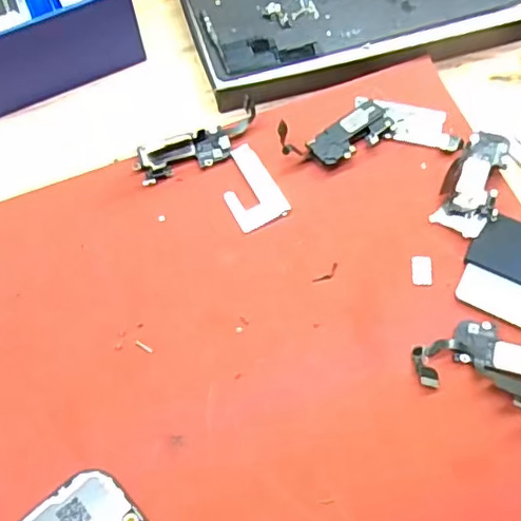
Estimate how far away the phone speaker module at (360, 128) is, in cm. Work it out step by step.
Endpoints: (280, 140), (445, 120)
Real span: about 7.0 cm
Span in the image = sqrt((445 - 280)^2 + (140 - 120)^2) = 166 px
Focal length: about 620 px
Distance from the camera = focal length * real span / span in the image = 620 * 7.0 / 166 = 26.1 cm
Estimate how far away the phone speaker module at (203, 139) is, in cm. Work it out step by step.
Endpoints: (136, 170), (255, 114)
Real span: about 5.5 cm
Span in the image = sqrt((255 - 136)^2 + (170 - 114)^2) = 132 px
Distance from the camera = focal length * real span / span in the image = 620 * 5.5 / 132 = 25.8 cm
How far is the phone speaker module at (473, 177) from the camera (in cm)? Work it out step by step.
Endpoints: (500, 134), (461, 235)
Real span: about 4.4 cm
Span in the image = sqrt((500 - 461)^2 + (235 - 134)^2) = 108 px
Distance from the camera = focal length * real span / span in the image = 620 * 4.4 / 108 = 25.3 cm
